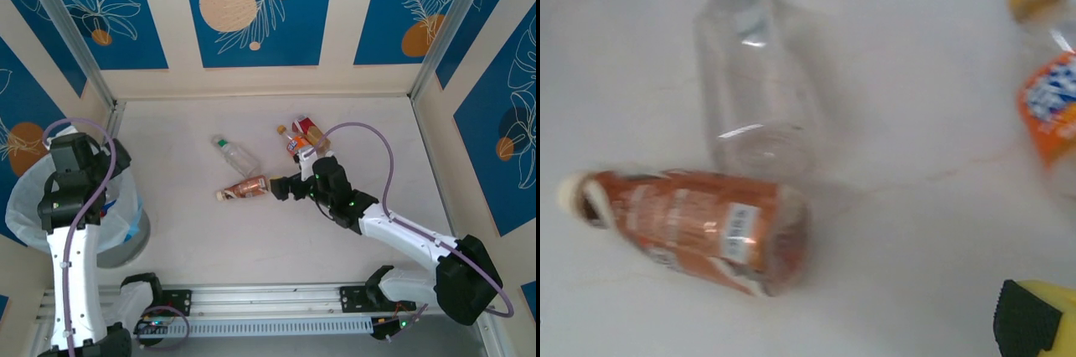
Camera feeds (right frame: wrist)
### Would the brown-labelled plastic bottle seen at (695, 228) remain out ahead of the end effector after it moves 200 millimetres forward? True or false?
false

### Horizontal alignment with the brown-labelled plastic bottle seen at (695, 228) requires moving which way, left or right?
left

